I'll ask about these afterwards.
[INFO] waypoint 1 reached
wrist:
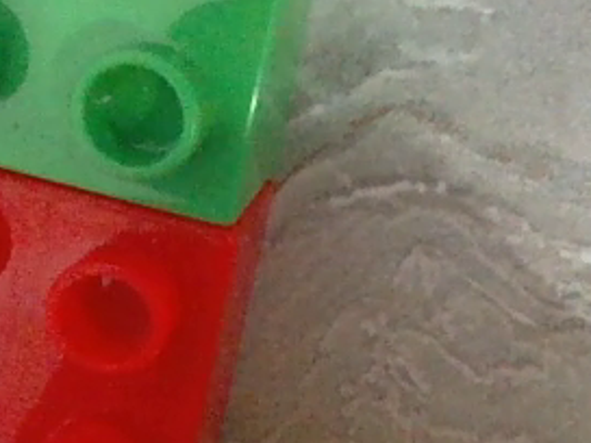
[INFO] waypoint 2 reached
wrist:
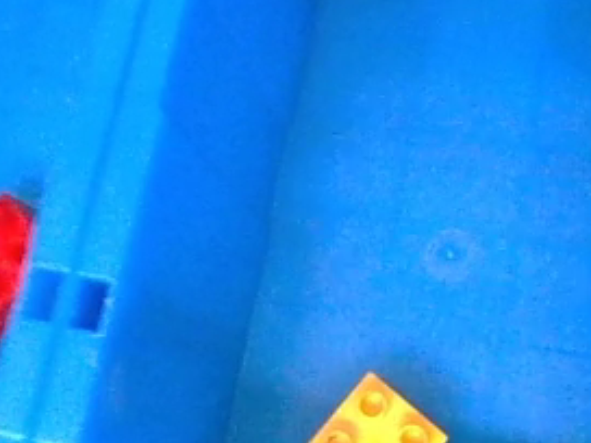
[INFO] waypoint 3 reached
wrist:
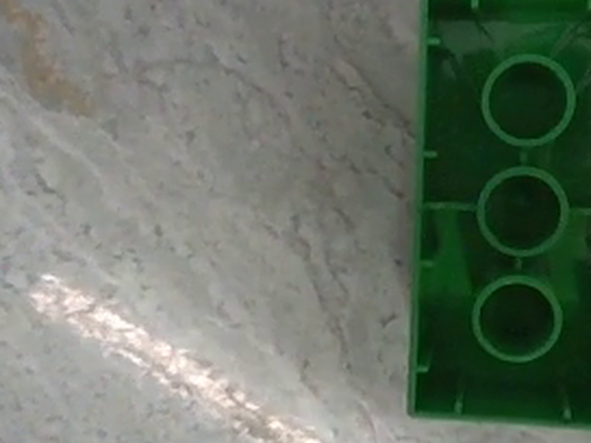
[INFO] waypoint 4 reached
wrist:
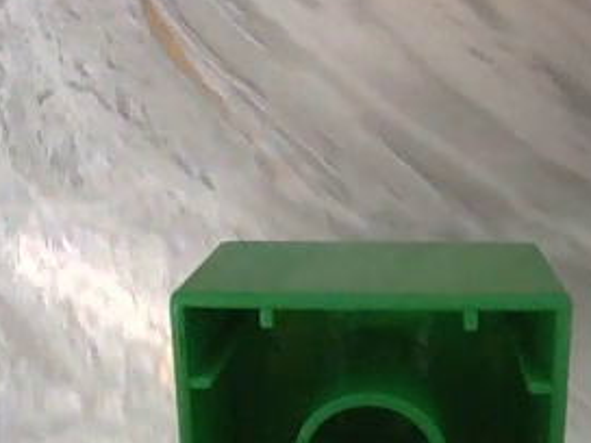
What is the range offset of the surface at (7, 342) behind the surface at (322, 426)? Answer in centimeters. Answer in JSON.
{"value_cm": 8.7}
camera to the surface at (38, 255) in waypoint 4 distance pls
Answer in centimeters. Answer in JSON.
{"value_cm": 15.6}
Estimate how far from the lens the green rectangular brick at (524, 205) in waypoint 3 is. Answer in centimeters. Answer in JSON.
{"value_cm": 12.5}
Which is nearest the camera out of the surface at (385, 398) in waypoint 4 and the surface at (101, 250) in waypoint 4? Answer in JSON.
{"value": "surface at (385, 398) in waypoint 4"}
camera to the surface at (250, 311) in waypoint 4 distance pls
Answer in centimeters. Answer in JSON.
{"value_cm": 7.5}
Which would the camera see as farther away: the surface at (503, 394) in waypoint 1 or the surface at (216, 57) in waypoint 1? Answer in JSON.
{"value": "surface at (503, 394) in waypoint 1"}
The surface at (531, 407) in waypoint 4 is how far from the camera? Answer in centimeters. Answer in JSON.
{"value_cm": 6.8}
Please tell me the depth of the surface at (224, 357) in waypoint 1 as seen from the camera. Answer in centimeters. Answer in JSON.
{"value_cm": 7.6}
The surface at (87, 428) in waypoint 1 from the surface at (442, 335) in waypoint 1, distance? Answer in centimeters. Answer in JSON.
{"value_cm": 3.6}
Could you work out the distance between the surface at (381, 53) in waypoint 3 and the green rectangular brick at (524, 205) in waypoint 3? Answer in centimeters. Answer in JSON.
{"value_cm": 3.8}
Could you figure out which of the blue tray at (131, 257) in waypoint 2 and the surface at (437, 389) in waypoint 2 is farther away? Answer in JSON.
{"value": "surface at (437, 389) in waypoint 2"}
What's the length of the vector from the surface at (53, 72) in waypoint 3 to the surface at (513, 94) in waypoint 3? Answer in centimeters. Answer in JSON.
{"value_cm": 8.4}
